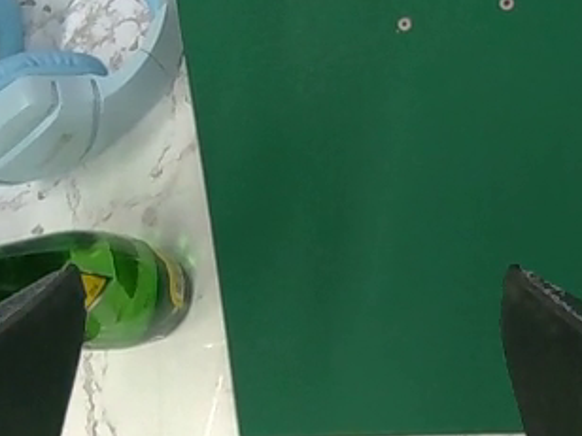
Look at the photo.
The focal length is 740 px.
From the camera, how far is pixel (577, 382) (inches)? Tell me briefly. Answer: In camera coordinates, pixel (577, 382) has a depth of 4.3 inches.
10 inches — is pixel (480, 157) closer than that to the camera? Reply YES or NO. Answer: NO
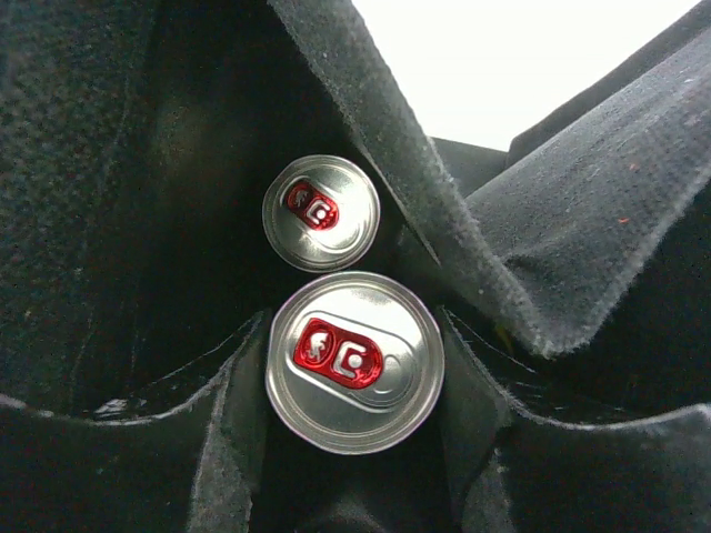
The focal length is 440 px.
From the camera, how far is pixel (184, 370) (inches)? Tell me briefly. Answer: In camera coordinates, pixel (184, 370) has a depth of 3.7 inches.
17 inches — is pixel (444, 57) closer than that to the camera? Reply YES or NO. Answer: YES
